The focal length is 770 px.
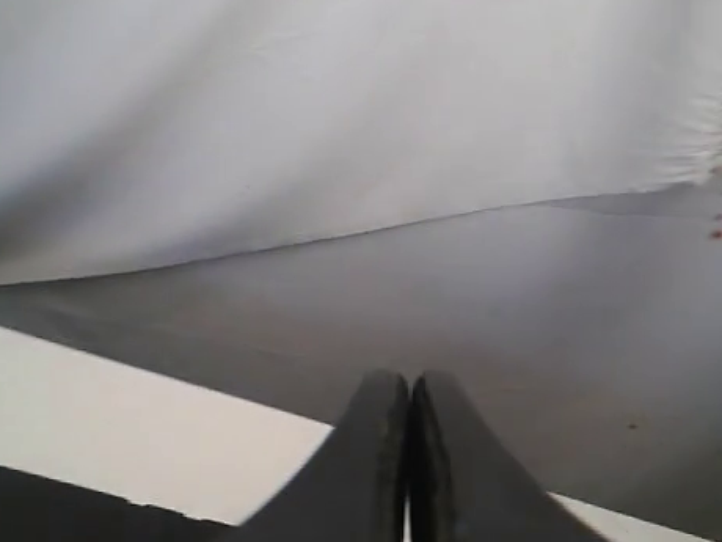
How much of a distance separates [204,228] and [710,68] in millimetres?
596

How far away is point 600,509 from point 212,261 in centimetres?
56.7

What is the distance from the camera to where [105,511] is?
1.645 ft

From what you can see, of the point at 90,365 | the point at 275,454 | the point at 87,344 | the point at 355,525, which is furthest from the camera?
the point at 87,344

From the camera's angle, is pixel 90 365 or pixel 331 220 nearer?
pixel 90 365

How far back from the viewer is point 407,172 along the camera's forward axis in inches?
34.38

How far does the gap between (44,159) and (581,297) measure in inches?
26.19

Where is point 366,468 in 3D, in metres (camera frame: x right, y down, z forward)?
(0.001, 0.022, 0.086)

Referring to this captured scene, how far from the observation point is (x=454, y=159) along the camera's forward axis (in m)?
0.853

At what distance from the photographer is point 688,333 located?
0.864 m

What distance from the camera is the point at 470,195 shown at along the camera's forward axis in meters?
0.865

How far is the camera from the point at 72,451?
0.626m

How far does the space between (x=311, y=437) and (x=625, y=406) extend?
0.442 m

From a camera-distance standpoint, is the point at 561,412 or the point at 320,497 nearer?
the point at 320,497

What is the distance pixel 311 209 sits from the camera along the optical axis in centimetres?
92.2

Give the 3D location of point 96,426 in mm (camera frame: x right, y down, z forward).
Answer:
(-217, 127, 655)

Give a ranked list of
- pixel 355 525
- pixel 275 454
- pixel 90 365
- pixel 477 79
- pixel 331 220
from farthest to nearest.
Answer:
pixel 331 220 > pixel 477 79 > pixel 90 365 > pixel 275 454 > pixel 355 525

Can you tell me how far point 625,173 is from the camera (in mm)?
805

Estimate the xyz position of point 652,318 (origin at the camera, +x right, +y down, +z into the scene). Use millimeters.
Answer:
(331, 53, 868)

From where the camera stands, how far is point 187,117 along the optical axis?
2.973 feet

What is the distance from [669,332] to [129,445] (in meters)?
0.587

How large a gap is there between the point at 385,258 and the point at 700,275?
1.166 feet

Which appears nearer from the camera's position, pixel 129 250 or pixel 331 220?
pixel 331 220
